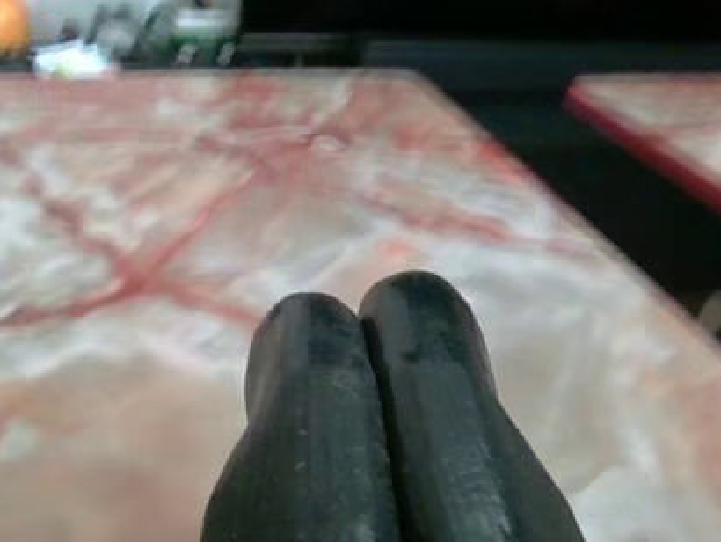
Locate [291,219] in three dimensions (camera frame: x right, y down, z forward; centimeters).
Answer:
(-4.4, -3.3, 44.7)

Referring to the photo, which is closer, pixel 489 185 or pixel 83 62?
pixel 489 185

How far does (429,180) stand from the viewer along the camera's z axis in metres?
0.520

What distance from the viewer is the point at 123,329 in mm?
342

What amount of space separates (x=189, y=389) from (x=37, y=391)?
0.066 m

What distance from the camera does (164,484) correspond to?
27.0cm

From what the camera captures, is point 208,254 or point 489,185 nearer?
point 208,254

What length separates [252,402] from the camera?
0.088 metres

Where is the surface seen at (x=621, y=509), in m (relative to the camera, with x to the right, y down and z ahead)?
(0.105, 0.096, 0.290)

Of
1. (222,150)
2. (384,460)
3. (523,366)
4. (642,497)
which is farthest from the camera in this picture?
(222,150)

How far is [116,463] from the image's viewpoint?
27.5 centimetres

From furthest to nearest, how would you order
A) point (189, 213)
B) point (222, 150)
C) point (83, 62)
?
point (83, 62) → point (222, 150) → point (189, 213)

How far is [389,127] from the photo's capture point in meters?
0.595

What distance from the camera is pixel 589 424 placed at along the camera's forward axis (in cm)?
32.8

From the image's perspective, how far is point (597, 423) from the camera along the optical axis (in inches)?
12.97

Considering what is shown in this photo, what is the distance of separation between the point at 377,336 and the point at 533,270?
1.175 feet

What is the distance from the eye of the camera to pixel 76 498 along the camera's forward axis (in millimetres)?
260

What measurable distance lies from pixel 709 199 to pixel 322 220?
0.364m

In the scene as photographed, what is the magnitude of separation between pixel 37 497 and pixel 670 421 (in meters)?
0.279

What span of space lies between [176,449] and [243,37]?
2.912ft

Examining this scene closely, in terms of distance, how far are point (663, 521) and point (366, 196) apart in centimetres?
27.6

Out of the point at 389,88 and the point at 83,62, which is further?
the point at 83,62

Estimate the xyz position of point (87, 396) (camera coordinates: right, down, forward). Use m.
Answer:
(-0.120, 0.055, 0.302)
